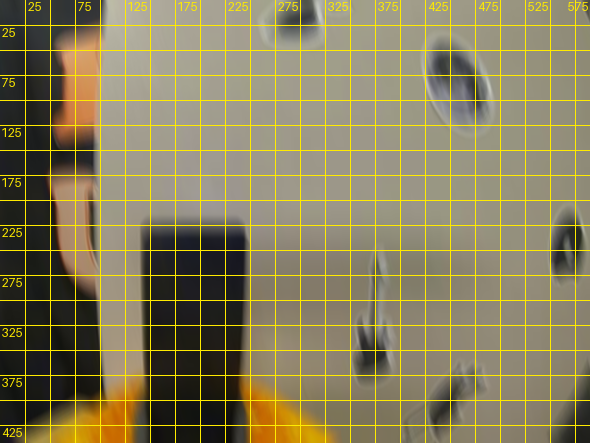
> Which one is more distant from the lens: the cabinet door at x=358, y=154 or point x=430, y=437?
point x=430, y=437
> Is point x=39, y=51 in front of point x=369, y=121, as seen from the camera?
no
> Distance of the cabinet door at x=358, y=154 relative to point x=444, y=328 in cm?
9.7 cm
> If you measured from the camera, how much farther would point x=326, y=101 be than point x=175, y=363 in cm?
3.3 cm
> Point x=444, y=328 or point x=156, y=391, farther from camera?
point x=444, y=328
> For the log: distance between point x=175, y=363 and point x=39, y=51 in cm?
118.0 cm
